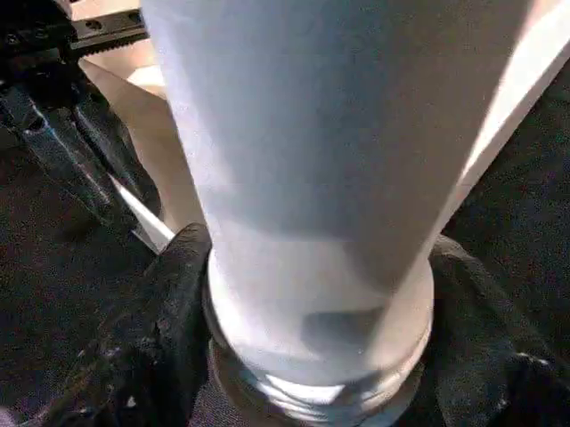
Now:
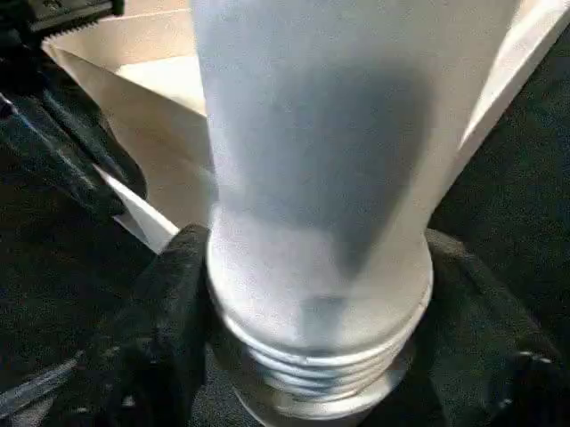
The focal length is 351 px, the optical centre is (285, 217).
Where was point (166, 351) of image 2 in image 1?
on the gripper
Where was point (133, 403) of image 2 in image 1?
on the gripper
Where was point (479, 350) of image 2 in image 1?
on the gripper
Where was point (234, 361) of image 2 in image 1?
on the gripper
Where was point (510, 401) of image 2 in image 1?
on the gripper
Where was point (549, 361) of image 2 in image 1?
on the gripper
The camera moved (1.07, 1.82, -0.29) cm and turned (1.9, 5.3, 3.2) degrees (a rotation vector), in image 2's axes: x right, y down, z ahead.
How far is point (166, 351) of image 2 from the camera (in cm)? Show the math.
Same point in image 1: it moves with the camera, so can't triangulate
Depth ≈ 5.8 cm
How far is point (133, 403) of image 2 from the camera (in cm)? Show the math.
Same point in image 1: it moves with the camera, so can't triangulate
Depth ≈ 5.4 cm
